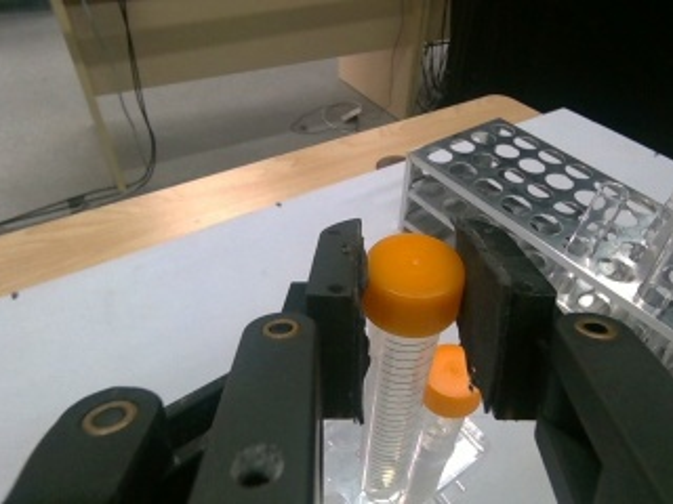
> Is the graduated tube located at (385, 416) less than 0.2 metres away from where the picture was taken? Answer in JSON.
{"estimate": true}
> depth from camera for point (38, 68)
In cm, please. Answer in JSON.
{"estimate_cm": 240.9}
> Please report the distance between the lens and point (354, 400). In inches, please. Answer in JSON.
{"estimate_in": 3.3}
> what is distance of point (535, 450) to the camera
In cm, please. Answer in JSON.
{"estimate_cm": 24.1}
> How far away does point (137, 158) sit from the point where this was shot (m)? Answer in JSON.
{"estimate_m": 1.734}
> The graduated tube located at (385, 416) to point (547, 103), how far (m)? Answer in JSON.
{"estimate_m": 1.334}
